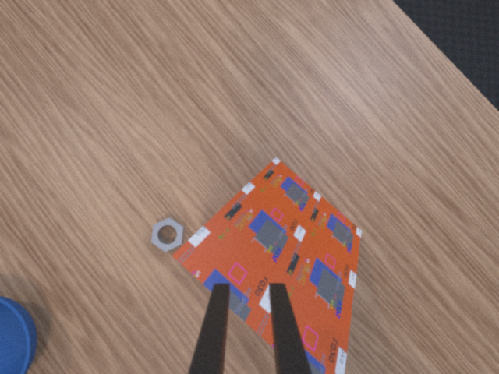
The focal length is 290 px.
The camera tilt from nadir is 10 deg.
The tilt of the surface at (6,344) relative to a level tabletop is 0 deg.
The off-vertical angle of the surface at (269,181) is 42 deg.
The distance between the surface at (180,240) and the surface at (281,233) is 0.12 m.
